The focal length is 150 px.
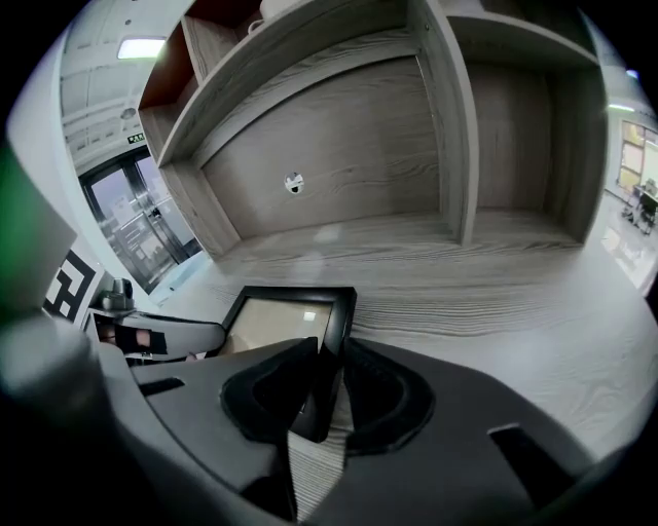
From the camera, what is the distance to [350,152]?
25.5 cm

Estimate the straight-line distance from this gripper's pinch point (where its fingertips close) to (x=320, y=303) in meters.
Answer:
0.03

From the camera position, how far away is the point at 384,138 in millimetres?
220

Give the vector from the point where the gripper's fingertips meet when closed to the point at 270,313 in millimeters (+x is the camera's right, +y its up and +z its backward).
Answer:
(-51, 3, -33)

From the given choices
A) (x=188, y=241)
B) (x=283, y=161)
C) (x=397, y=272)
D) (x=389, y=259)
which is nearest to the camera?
(x=397, y=272)

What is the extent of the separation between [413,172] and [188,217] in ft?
1.90

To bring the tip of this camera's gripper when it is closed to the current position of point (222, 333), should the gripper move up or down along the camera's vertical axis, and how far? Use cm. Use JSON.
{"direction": "down", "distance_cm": 2.0}

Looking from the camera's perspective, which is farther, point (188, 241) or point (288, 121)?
point (188, 241)

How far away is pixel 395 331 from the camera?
12.3 centimetres

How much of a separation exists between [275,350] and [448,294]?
0.516 ft

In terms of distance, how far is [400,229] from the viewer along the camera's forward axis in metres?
0.25

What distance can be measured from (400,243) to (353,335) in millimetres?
150

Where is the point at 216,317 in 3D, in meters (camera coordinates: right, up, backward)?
(-0.185, -0.091, -0.209)

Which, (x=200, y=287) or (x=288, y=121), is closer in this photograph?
(x=288, y=121)

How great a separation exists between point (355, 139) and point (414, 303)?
28.4cm

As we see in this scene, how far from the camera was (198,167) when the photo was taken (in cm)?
35.1

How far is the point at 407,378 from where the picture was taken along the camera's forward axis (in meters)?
0.05

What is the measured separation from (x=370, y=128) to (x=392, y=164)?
0.07 metres

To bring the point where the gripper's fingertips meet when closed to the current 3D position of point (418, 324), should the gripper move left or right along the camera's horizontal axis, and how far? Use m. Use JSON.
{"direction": "right", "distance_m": 0.084}

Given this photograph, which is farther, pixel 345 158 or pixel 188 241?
pixel 188 241

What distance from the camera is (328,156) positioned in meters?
0.27

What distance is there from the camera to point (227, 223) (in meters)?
0.47

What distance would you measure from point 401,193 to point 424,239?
0.12 metres

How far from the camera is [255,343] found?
0.420ft

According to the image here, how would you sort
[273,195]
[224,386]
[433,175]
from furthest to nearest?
[273,195]
[433,175]
[224,386]

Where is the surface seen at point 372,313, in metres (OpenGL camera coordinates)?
(0.041, -0.051, -0.144)

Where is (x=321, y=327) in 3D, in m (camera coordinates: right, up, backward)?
(-0.008, -0.052, -0.118)
